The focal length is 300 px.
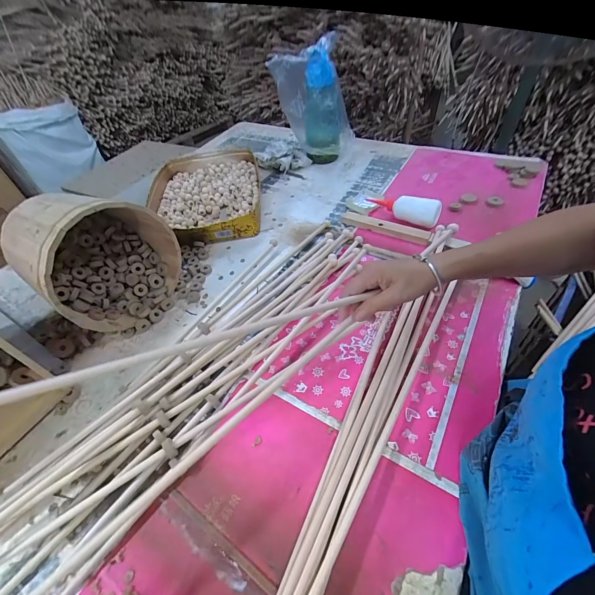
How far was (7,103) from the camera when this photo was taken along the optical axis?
1593 millimetres

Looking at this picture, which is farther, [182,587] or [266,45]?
[266,45]

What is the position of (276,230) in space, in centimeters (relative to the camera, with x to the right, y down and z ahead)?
(-5.3, -16.8, 76.3)

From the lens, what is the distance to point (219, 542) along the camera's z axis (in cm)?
35.9

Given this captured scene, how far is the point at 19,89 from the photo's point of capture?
1671 millimetres

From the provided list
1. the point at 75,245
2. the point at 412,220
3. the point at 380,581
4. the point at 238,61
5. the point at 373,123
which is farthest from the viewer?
the point at 238,61

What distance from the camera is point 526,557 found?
21.7 cm

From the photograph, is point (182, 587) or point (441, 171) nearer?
point (182, 587)

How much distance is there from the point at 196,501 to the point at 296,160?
2.909ft

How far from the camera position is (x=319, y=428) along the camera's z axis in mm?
437

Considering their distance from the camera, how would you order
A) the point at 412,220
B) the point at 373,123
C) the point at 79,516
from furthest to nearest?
the point at 373,123 > the point at 412,220 > the point at 79,516

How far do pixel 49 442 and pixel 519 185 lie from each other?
109.1cm

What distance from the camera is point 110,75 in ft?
6.574

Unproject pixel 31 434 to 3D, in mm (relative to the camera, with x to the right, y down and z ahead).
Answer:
(-413, 213, 472)

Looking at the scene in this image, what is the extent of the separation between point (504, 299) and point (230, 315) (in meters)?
0.503

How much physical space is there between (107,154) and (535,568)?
267.6 centimetres

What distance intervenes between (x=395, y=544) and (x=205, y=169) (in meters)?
0.949

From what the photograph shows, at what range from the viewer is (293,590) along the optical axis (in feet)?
1.035

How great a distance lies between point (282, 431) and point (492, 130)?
1498mm

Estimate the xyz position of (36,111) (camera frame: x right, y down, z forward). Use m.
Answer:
(-1.438, -1.024, 1.675)

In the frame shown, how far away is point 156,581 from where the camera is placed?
344mm

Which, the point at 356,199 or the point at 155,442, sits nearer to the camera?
the point at 155,442

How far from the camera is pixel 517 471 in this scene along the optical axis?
272 millimetres
